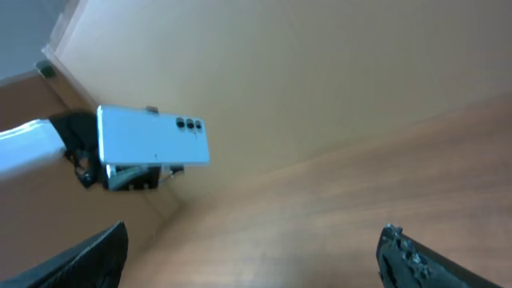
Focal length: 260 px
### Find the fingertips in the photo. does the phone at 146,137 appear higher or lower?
In the photo, the phone at 146,137 appears higher than the fingertips.

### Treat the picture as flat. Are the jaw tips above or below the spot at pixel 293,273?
In the picture, the jaw tips are above the spot at pixel 293,273.

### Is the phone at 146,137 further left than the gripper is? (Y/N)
Y

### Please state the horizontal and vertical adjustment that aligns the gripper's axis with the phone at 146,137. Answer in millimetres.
The gripper should go 131 mm left and 53 mm down.

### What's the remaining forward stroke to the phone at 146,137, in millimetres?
217 mm from the fingertips.

